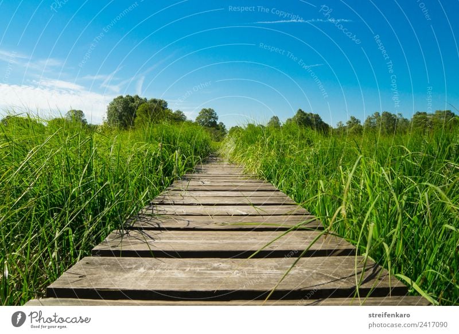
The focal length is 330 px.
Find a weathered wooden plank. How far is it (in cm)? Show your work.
Position in the image: (282, 301)
Edges: (27, 304), (428, 304)
Size in the image = 428 - 27 = 401 px
Actual size ~ 98.0 cm
Distance = focal length * actual size / size in the image = 330 * 98.0 / 401 = 80.6 cm
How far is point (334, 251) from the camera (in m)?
1.029
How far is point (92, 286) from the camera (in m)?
0.828
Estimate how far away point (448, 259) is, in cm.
92.2
